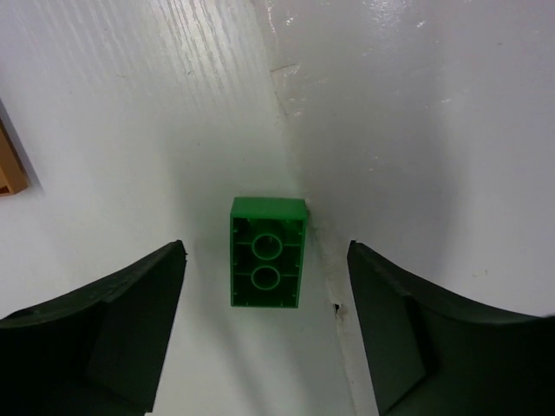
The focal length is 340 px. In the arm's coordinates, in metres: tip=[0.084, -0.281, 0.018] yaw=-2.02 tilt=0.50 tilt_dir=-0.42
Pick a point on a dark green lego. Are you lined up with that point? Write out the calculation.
Dark green lego: at (268, 252)
Going straight down, the gripper lands at: (265, 250)
Gap right in the image ≈ 0.001 m
Gap up in the image ≈ 0.000 m
Image right, in the arm's axes = (cos(yaw), sin(yaw)) = (cos(-2.02), sin(-2.02)) = (-0.434, -0.901)
Image up, in the arm's axes = (-sin(yaw), cos(yaw)) = (0.901, -0.434)
Move = gap right × image right + gap up × image up = 0.001 × (-0.434, -0.901) + 0.000 × (0.901, -0.434) = (0.000, -0.001) m
Goal = tip + move = (0.084, -0.281) + (0.000, -0.001) = (0.084, -0.282) m
Length of the move = √(0.000² + (-0.001)²) = 0.001 m
Lined up (within 0.02 m)? 0.001 < 0.02, so yes
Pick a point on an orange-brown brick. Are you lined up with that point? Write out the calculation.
Orange-brown brick: at (9, 165)
Going straight down, the gripper lands at: (265, 250)
Gap right in the image ≈ -0.107 m
Gap up in the image ≈ 0.037 m
Image right, in the arm's axes = (cos(yaw), sin(yaw)) = (cos(-2.02), sin(-2.02)) = (-0.434, -0.901)
Image up, in the arm's axes = (-sin(yaw), cos(yaw)) = (0.901, -0.434)
Move = gap right × image right + gap up × image up = -0.107 × (-0.434, -0.901) + 0.037 × (0.901, -0.434) = (0.080, 0.080) m
Goal = tip + move = (0.084, -0.281) + (0.080, 0.080) = (0.164, -0.201) m
Length of the move = √(0.080² + 0.080²) = 0.113 m
Lined up (within 0.02 m)? 0.113 ≥ 0.02, so no
